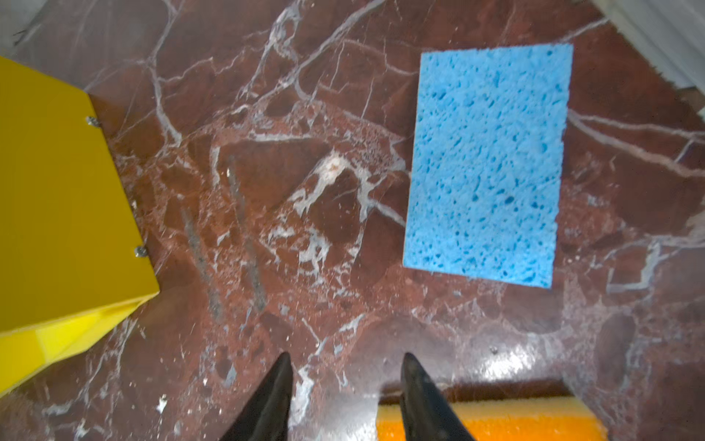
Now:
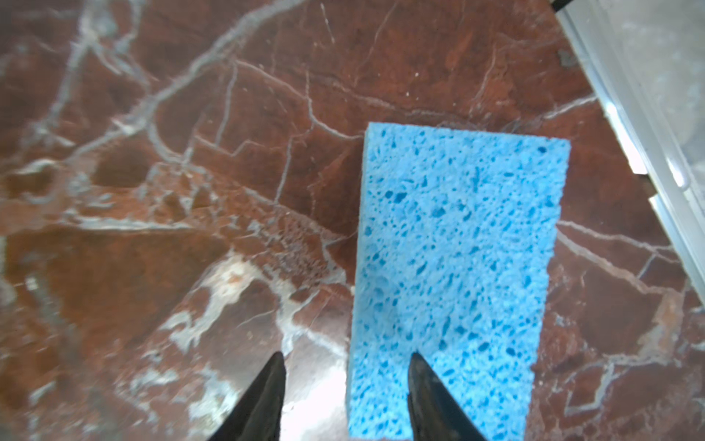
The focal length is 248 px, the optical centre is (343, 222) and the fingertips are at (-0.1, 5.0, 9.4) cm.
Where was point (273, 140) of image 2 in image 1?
[361, 81]
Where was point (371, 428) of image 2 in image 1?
[420, 260]
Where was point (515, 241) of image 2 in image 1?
[531, 118]
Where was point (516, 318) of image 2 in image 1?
[537, 177]
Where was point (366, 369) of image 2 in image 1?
[416, 214]
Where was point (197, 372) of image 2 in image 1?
[306, 230]
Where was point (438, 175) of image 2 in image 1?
[468, 79]
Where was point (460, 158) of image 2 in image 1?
[484, 67]
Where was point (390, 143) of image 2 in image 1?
[435, 63]
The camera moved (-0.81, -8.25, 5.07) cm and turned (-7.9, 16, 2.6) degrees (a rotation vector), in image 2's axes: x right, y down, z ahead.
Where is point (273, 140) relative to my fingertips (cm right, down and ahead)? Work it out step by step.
Match in image 1: (361, 81)
Lens distortion: small, but non-square pixels can throw off triangulation
Depth ≈ 10.6 cm
Right of the camera ≈ -3.0 cm
Down from the camera ≈ -3.3 cm
From the fingertips = (right, down, depth) - fingertips = (-3.0, -3.3, 10.6) - (-0.1, 5.0, 9.4) = (-2.9, -8.3, 1.2) cm
Is that point where the fingertips would close? no
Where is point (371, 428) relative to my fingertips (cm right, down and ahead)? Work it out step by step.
Match in image 1: (420, 260)
Lens distortion: small
Corrected for the turn = (420, 260) rotated by (7.9, -16, -2.6) degrees = (349, 223)
Shift in y = 223 - 428 = -205 px
Pixels from centre = 223 - 222 = 1 px
Depth = (focal length × move down - pixels from centre × move ahead) / shift = (248 × (-8.25) - 1 × 5.07) / (-205) = (-2046 - 5.07) / (-205) = -2051.07 / (-205) = 10.0 cm
Right of the camera ≈ 1.2 cm
Down from the camera ≈ 7.8 cm
From the fingertips = (right, down, depth) - fingertips = (1.2, 7.8, 10.0) - (-0.1, 5.0, 9.4) = (1.3, 2.8, 0.6) cm
Is that point where the fingertips would close? no
